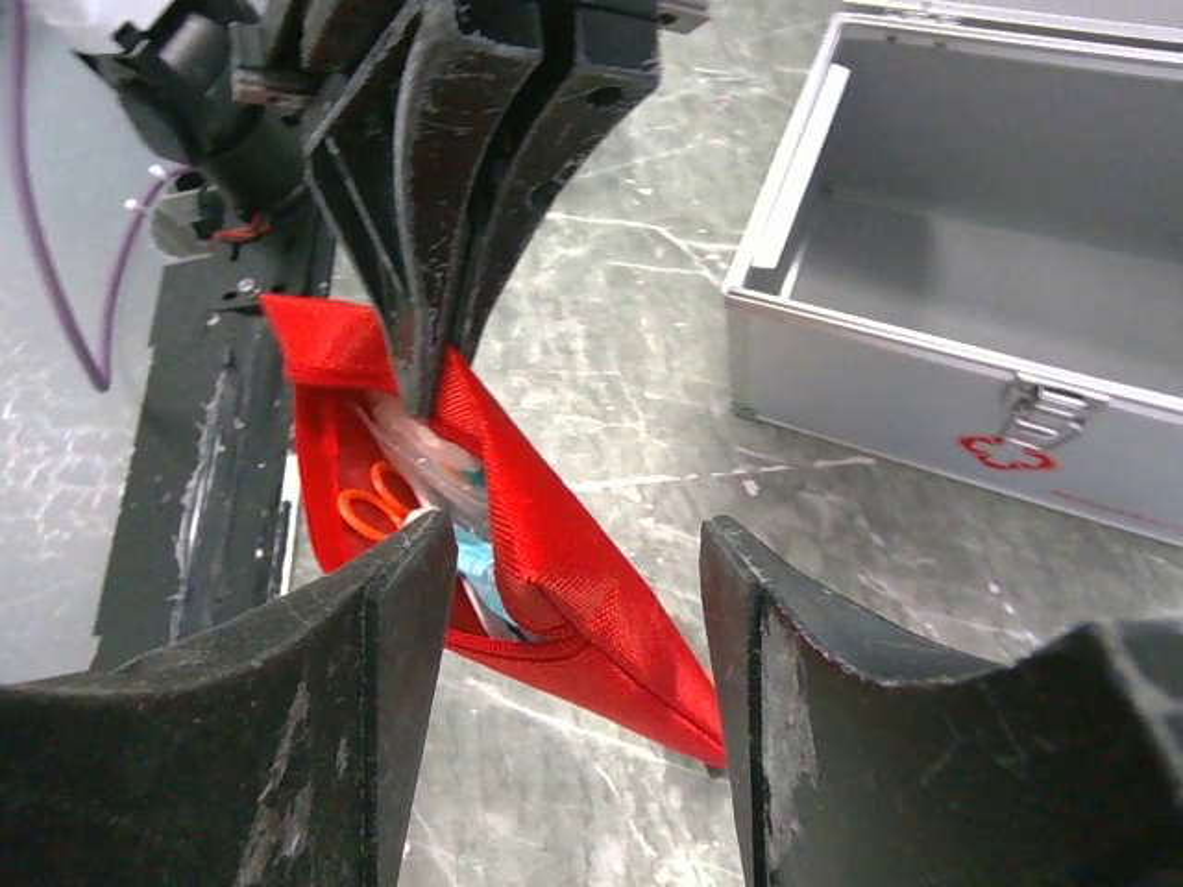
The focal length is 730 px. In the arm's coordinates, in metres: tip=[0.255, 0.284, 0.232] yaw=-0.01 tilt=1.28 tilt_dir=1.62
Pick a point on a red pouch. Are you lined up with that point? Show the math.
Red pouch: pixel (610, 655)
Going straight down, the gripper lands at: (606, 541)
Offset right in the picture ≈ -0.001 m
Offset up in the picture ≈ -0.024 m
Picture right, in the arm's axes = (cos(yaw), sin(yaw)) = (cos(-0.01), sin(-0.01)) = (1.000, -0.010)
Picture up, in the arm's axes = (-sin(yaw), cos(yaw)) = (0.010, 1.000)
Move = offset right × picture right + offset up × picture up = -0.001 × (1.000, -0.010) + (-0.024) × (0.010, 1.000) = (-0.001, -0.024) m
Goal = tip + move = (0.255, 0.284) + (-0.001, -0.024) = (0.254, 0.260) m
Length of the move = √((-0.001)² + (-0.024)²) = 0.024 m
Lined up (within 0.02 m)? 0.024 ≥ 0.02, so no
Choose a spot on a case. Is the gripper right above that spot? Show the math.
Case: pixel (954, 285)
Going straight down, the gripper lands at: (606, 541)
Offset right in the picture ≈ 0.155 m
Offset up in the picture ≈ 0.187 m
Picture right, in the arm's axes = (cos(yaw), sin(yaw)) = (cos(-0.01), sin(-0.01)) = (1.000, -0.010)
Picture up, in the arm's axes = (-sin(yaw), cos(yaw)) = (0.010, 1.000)
Move = offset right × picture right + offset up × picture up = 0.155 × (1.000, -0.010) + 0.187 × (0.010, 1.000) = (0.157, 0.185) m
Goal = tip + move = (0.255, 0.284) + (0.157, 0.185) = (0.412, 0.469) m
Length of the move = √(0.157² + 0.185²) = 0.243 m
Lined up (within 0.02 m)? 0.243 ≥ 0.02, so no
